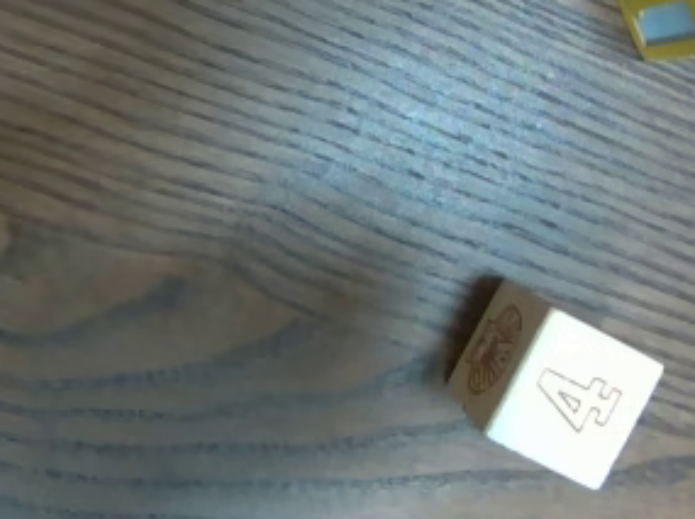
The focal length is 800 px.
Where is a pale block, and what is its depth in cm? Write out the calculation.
Position in the image: (554, 383)
Opposite edges: (468, 342), (630, 431)
Span in pixels = sqrt((630 - 468)**2 + (431 - 342)**2) = 185 px
Actual span ~ 3.9 cm
Distance from the camera = focal length * actual span / span in pixels = 800 * 3.9 / 185 = 16.9 cm
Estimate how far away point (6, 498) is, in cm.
17.8
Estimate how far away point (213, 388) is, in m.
0.18
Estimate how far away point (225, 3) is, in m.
0.18
